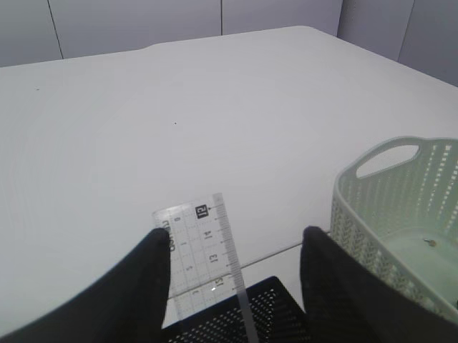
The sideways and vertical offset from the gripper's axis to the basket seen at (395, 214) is 0.14 meters right and 0.08 meters down.
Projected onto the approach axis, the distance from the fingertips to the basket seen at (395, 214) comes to 0.17 meters.
